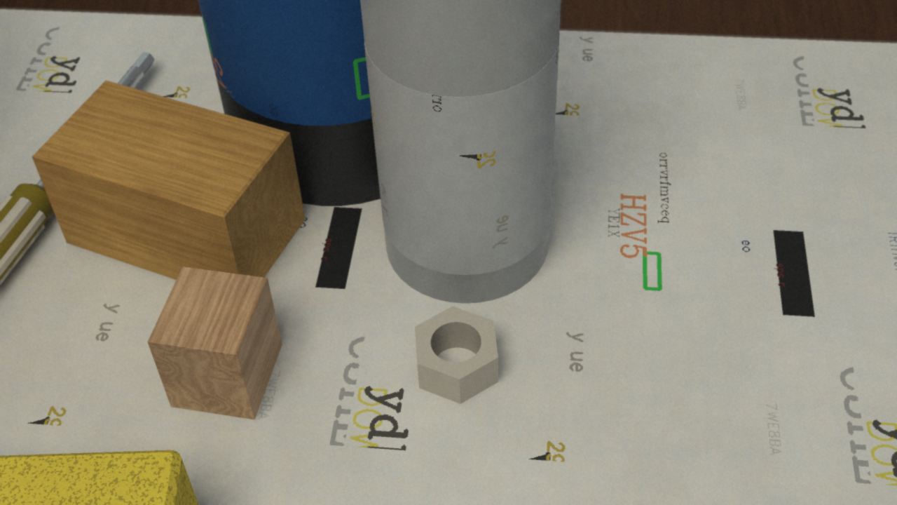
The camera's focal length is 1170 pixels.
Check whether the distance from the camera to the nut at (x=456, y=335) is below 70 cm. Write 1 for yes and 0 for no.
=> 1
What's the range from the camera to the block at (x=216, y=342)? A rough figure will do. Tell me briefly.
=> Around 35 cm.
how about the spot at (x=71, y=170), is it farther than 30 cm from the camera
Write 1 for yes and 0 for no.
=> 1
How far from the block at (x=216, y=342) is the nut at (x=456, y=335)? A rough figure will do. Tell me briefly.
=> roughly 8 cm
